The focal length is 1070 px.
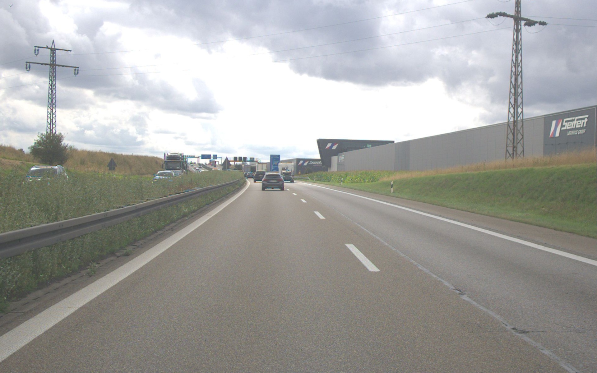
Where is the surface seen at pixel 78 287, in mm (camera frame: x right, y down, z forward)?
(-2881, 1374, 14094)

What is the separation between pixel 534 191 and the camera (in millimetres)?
46387

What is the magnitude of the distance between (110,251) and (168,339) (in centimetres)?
890

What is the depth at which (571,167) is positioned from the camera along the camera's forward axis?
45.2 meters

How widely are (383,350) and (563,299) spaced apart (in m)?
4.50

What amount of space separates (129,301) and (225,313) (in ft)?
4.94

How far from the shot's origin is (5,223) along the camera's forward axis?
12859 mm

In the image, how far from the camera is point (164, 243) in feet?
73.2

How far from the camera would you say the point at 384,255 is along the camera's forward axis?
19248 millimetres

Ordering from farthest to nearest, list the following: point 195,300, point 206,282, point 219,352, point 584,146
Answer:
point 584,146, point 206,282, point 195,300, point 219,352

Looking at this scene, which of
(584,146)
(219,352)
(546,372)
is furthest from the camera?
(584,146)

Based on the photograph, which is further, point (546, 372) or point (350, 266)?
point (350, 266)

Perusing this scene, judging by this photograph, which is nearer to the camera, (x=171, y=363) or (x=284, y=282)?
(x=171, y=363)

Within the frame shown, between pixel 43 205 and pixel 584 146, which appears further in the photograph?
pixel 584 146

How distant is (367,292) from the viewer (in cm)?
1338

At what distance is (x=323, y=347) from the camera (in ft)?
30.5

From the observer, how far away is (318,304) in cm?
1211

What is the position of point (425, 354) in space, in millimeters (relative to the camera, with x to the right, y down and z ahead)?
(1071, 1415, 8848)

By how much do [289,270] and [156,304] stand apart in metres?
4.57

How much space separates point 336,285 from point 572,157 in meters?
41.1

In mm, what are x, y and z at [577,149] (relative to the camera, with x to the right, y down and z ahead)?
(13674, -1591, 51763)

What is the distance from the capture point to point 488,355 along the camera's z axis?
8.89 m

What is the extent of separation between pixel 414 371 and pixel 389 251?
11.7 metres
